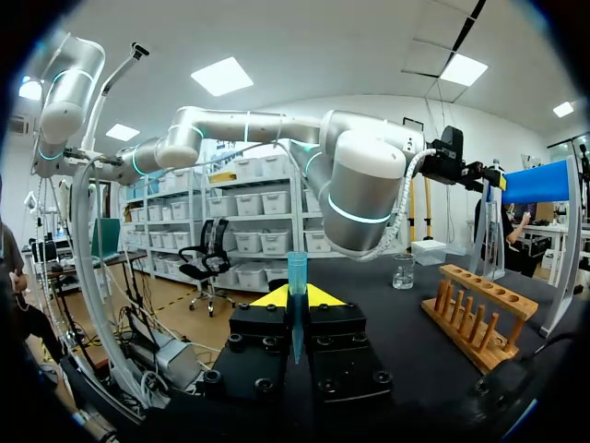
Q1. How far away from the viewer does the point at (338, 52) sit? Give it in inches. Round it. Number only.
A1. 60

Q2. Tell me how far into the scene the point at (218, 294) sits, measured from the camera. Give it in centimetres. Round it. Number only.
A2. 198

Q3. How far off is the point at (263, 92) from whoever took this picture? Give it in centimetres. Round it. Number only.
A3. 229

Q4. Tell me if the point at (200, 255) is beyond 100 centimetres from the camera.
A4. yes

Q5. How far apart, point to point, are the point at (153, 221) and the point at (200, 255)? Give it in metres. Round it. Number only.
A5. 1.14

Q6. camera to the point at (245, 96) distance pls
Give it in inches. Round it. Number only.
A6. 92

